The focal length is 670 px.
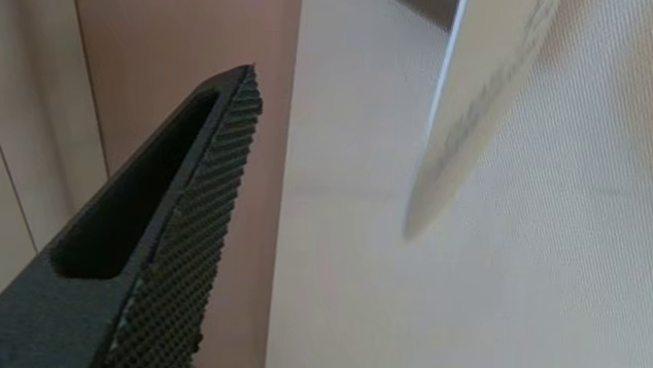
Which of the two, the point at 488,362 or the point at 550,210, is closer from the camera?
the point at 550,210

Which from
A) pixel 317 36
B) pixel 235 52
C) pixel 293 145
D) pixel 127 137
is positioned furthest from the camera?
pixel 127 137

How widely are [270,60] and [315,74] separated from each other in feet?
0.423

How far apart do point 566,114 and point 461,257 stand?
97mm

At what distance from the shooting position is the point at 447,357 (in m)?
0.331

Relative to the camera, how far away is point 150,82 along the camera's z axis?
21.85 inches

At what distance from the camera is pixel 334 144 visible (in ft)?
0.982

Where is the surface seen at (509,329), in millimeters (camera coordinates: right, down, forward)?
(79, 62, 281)

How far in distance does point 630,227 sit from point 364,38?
0.117 metres

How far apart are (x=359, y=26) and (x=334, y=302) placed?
0.191 meters

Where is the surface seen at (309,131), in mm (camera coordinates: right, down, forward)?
(-7, -25, 309)

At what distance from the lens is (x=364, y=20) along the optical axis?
24.1 cm

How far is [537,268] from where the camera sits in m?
0.247

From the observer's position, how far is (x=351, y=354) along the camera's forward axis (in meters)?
0.409

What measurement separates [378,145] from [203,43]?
8.58 inches

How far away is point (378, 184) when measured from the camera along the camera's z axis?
29.2cm

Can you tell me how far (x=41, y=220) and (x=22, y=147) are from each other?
10.0 cm

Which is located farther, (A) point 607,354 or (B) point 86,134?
(B) point 86,134

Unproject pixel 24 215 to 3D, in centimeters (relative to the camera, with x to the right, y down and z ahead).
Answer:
(-28.1, 2.8, 68.2)

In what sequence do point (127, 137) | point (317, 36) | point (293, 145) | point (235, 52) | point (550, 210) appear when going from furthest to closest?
point (127, 137)
point (235, 52)
point (293, 145)
point (317, 36)
point (550, 210)

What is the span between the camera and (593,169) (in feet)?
0.658

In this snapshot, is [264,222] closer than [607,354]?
No

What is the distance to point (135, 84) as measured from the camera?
1.894 feet
